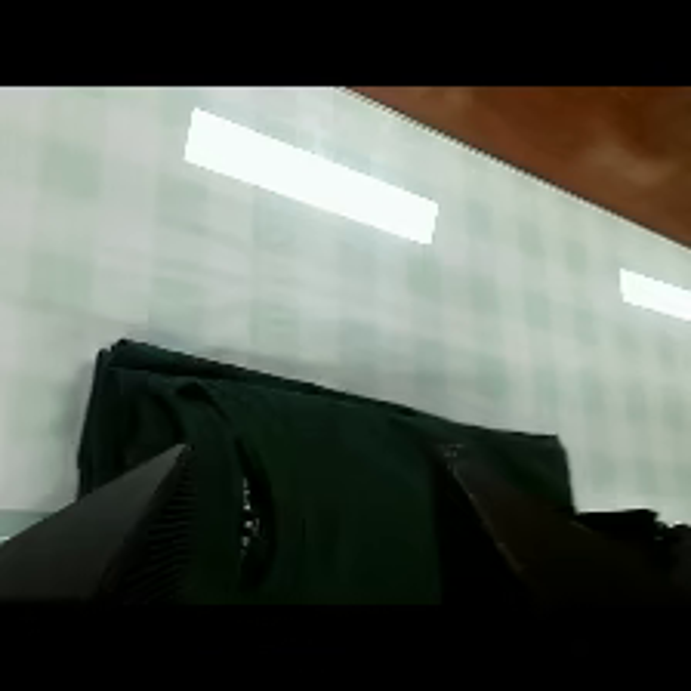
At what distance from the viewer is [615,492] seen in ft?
2.382

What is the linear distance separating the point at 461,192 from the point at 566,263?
156 millimetres

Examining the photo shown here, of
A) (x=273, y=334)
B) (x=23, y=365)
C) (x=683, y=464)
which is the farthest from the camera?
(x=683, y=464)

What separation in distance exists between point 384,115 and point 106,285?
323 millimetres

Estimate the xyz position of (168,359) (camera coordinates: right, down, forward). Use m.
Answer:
(-0.095, 0.001, 0.459)

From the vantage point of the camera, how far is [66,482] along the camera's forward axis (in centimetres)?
42.3

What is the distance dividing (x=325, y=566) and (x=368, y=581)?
0.040m

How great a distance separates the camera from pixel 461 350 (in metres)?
0.647

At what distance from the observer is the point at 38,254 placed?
444mm

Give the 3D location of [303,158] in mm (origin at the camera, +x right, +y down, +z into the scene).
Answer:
(-15, -159, 591)

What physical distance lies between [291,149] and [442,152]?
0.591 ft

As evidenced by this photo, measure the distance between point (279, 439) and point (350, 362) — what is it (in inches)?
4.38

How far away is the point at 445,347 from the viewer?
637 mm

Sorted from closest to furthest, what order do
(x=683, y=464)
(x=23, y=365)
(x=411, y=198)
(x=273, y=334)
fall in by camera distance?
(x=23, y=365), (x=273, y=334), (x=411, y=198), (x=683, y=464)

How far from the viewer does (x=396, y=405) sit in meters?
0.580

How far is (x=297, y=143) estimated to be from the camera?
591mm

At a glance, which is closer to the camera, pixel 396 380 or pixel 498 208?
pixel 396 380

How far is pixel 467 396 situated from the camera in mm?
638

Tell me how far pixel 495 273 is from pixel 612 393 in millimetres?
190

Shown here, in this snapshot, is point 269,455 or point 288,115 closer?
point 269,455

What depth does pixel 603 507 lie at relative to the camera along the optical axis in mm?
709

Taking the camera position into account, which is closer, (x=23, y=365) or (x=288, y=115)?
(x=23, y=365)

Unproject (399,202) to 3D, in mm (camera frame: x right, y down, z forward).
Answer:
(67, -135, 645)
